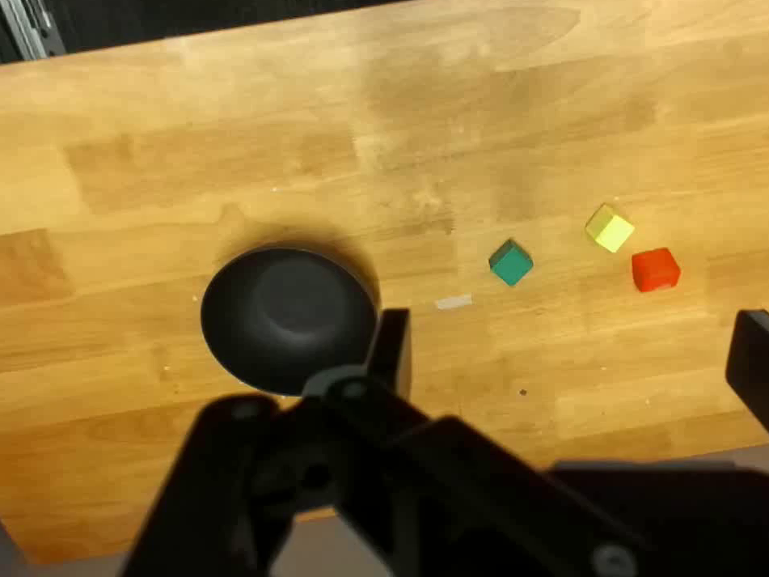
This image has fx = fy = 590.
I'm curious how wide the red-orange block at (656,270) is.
Close to 47mm.
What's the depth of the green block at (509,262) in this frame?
It's roughly 624mm from the lens.
